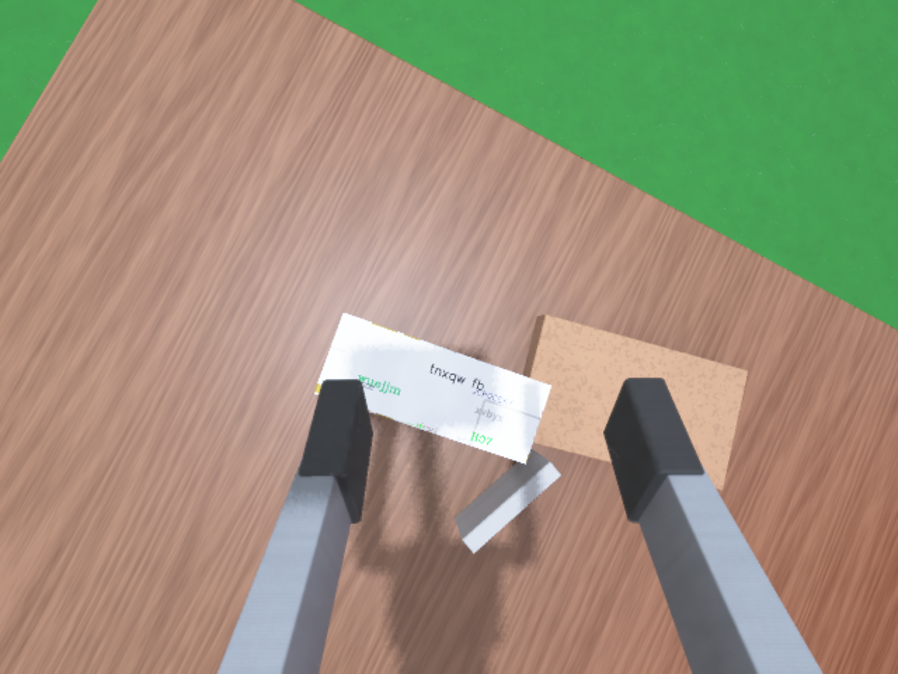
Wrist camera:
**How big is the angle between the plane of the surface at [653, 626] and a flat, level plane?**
0 deg.

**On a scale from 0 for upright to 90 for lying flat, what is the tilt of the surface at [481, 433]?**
90 deg.

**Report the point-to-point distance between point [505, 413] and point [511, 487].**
68 millimetres.

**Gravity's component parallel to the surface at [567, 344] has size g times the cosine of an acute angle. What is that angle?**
90 deg.

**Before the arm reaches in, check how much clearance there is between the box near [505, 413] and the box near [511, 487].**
20 millimetres.

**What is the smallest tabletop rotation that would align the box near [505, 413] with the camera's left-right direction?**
19 deg.

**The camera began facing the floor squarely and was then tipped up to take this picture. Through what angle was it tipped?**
7 deg.

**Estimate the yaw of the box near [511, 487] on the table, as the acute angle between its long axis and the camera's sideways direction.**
39 deg.

